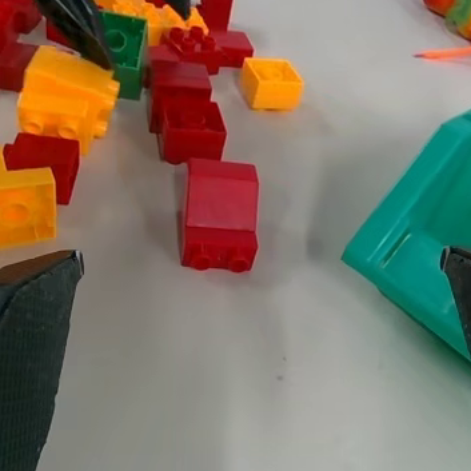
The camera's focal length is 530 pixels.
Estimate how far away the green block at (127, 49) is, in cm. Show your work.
Actual size ≈ 4.5 cm
Edges: (122, 14), (136, 99)
Size in the image = √((136 - 122)² + (99 - 14)²) = 86 px
Distance from the camera = focal length · actual size / size in the image = 530 · 4.5 / 86 = 27.7 cm
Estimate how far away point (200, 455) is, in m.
0.169
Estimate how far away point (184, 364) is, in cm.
19.1
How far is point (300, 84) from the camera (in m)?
0.322
